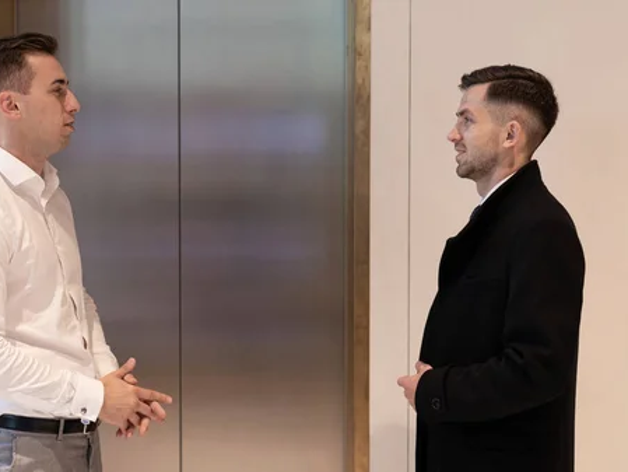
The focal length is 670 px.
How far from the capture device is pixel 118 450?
2.77 meters

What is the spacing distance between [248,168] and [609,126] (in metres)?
1.40

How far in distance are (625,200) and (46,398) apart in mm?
2200

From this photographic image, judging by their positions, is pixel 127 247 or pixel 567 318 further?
pixel 127 247

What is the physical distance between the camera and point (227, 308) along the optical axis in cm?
275

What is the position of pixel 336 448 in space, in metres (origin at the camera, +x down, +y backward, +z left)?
(0.89, -2.80, -0.09)

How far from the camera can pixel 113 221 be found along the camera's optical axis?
2.72m

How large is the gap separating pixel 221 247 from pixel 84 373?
3.67 ft

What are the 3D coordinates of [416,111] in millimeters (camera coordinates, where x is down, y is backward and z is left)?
(-479, -2607, -391)

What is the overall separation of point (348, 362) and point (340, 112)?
1018 millimetres

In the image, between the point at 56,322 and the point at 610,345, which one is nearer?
the point at 56,322

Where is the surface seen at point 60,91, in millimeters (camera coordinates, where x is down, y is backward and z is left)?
(-385, -1750, 675)

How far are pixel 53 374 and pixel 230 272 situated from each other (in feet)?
4.23

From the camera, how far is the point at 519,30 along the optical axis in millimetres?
2610

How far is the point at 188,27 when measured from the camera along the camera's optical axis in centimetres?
273

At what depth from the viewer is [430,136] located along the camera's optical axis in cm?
261

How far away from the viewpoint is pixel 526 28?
261cm

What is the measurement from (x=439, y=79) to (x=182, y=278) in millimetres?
1290

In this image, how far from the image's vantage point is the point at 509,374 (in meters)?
1.50

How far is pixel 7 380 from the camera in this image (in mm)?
1444
